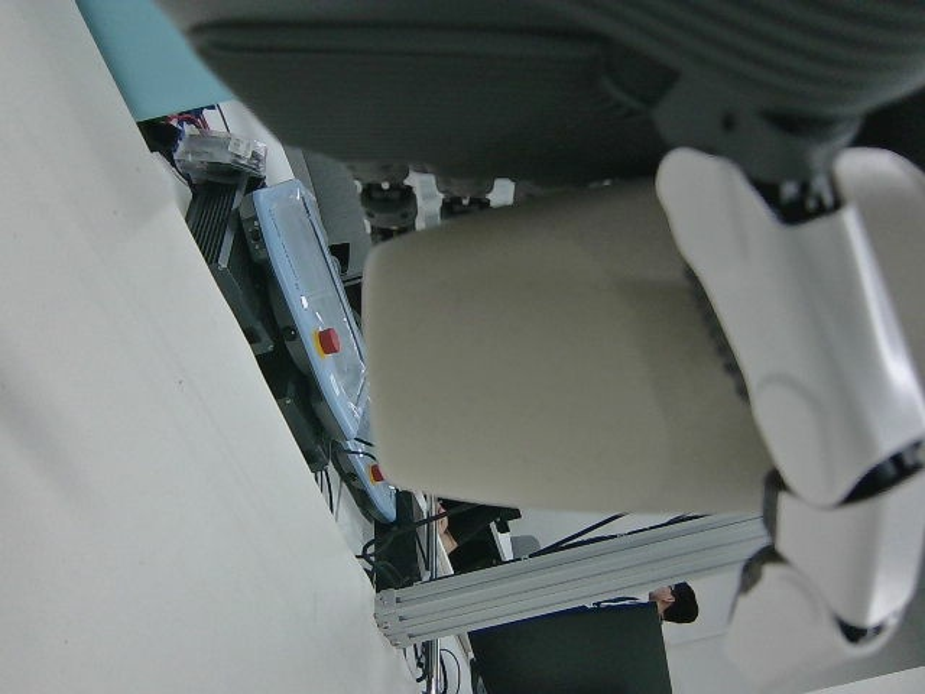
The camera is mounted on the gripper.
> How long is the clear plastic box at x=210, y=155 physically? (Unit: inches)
3.8 inches
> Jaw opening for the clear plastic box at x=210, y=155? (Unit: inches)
2.3 inches
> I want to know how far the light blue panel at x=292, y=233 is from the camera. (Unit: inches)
30.6 inches
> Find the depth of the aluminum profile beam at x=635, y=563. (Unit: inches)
28.1 inches
